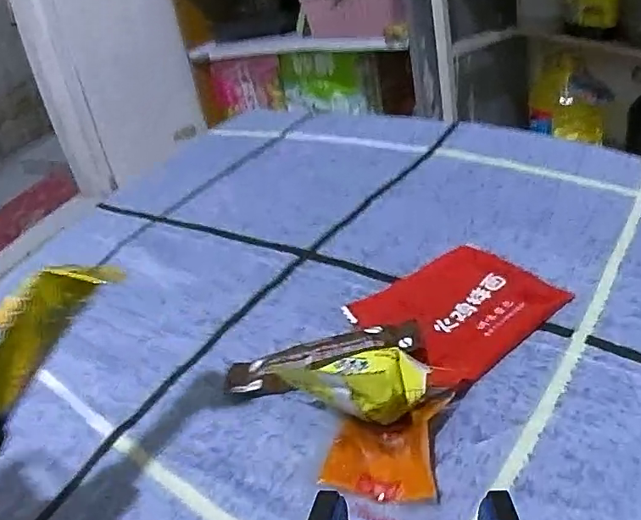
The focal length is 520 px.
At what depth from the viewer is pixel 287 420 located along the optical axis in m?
0.217

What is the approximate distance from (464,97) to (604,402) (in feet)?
2.857

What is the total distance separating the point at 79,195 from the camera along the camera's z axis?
4.464 feet

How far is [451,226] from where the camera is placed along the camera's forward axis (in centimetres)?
31.2

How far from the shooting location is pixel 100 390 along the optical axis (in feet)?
0.863

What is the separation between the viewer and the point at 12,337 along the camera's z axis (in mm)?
147

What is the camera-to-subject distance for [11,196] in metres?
2.192

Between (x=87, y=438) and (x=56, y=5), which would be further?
(x=56, y=5)

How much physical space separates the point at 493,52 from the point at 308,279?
90.4cm

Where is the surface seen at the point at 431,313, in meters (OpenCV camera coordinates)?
(0.054, 0.026, 0.248)

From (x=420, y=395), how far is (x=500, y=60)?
3.405ft

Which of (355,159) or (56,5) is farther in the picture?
(56,5)

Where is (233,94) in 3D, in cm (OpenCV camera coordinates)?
(-23.5, -44.0, 131.8)

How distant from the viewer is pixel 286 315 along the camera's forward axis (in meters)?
0.276

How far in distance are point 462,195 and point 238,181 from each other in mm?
190

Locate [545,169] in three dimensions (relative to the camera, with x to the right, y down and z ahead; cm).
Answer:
(15.8, -7.1, 35.1)

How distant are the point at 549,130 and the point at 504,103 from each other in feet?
0.402

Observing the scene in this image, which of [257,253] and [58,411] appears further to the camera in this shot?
[257,253]

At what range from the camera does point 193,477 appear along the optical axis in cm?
20.3

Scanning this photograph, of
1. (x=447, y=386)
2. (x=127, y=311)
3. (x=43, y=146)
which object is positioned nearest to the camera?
(x=447, y=386)

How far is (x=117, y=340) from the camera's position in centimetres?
29.5

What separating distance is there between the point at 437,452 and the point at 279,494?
0.064 metres

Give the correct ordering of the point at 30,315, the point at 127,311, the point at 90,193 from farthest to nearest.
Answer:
the point at 90,193 > the point at 127,311 > the point at 30,315
